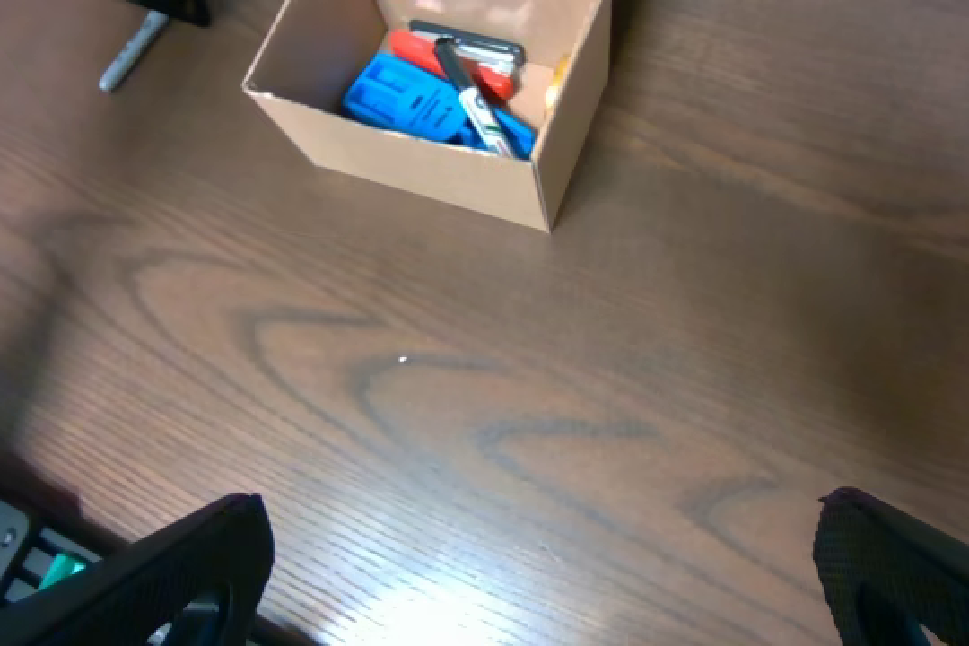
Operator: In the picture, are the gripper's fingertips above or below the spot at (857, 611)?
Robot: The gripper's fingertips appear above the spot at (857, 611) in the picture.
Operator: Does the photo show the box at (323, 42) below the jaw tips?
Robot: No.
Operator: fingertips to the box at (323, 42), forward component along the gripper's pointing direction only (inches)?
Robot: Approx. 14.9 inches.
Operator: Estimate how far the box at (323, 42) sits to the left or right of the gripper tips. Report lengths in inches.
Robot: It's 6.0 inches to the left.
